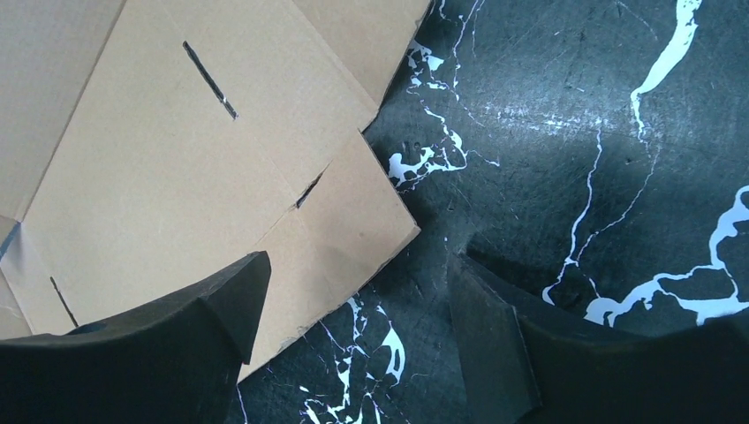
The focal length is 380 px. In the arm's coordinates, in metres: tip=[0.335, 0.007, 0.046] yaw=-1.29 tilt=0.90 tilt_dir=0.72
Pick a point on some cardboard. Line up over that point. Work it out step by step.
Cardboard: pixel (177, 187)
Where the gripper would land: (380, 252)
Offset right in the picture ≈ -0.146 m
Offset up in the picture ≈ 0.028 m
Picture right, in the arm's axes = (cos(yaw), sin(yaw)) = (cos(-1.29), sin(-1.29)) = (0.277, -0.961)
Picture up, in the arm's axes = (-sin(yaw), cos(yaw)) = (0.961, 0.277)
Move = offset right × picture right + offset up × picture up = -0.146 × (0.277, -0.961) + 0.028 × (0.961, 0.277) = (-0.014, 0.148) m
New position = tip + move = (0.335, 0.007) + (-0.014, 0.148) = (0.321, 0.155) m
Length of the move = √((-0.014)² + 0.148²) = 0.149 m
Lined up before the move (within 0.02 m)? 0.149 ≥ 0.02, so no
